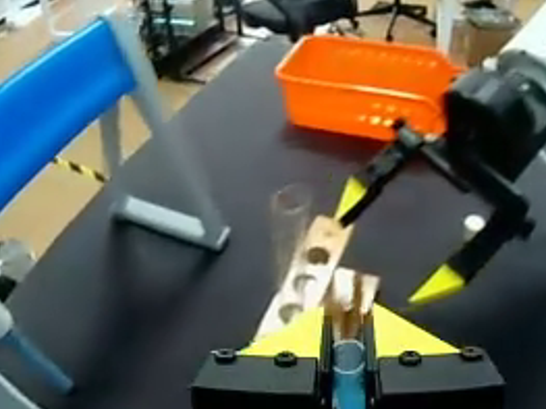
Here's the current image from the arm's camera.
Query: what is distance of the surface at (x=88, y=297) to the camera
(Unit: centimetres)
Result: 46
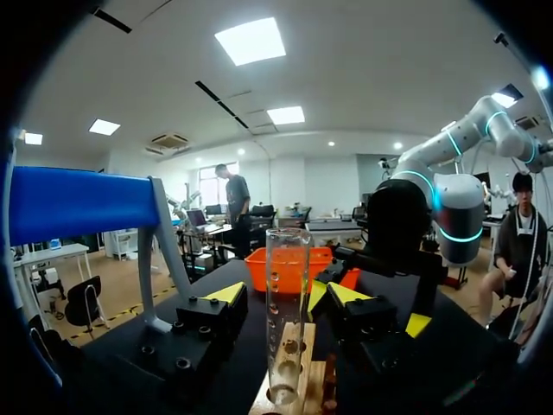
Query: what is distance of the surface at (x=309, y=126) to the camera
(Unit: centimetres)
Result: 346
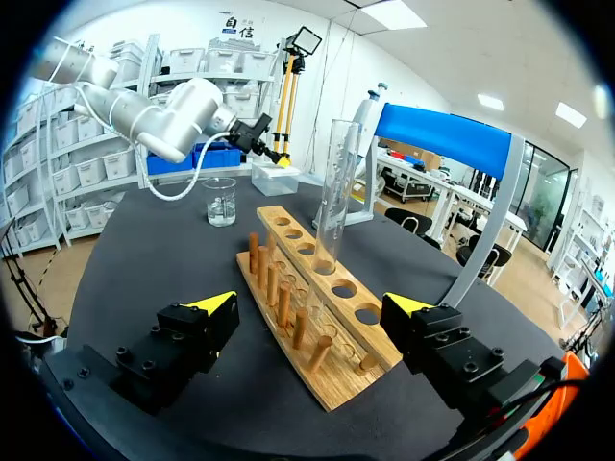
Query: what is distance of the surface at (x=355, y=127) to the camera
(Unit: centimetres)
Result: 12
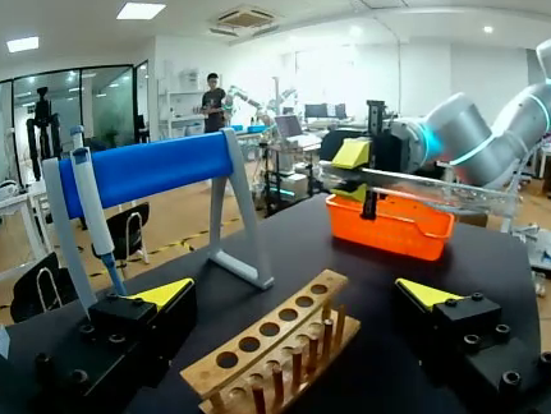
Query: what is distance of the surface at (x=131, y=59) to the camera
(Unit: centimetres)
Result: 455
